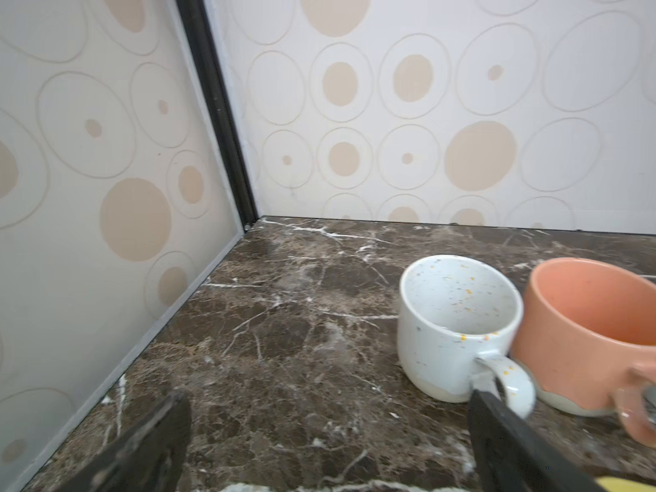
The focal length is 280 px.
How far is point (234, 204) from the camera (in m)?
0.580
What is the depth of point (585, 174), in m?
0.431
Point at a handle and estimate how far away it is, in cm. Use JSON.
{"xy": [518, 387], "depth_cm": 17.4}
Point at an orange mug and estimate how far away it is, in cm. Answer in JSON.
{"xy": [588, 309], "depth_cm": 25.3}
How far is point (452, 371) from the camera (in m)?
0.213
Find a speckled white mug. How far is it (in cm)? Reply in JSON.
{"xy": [460, 314], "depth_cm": 28.6}
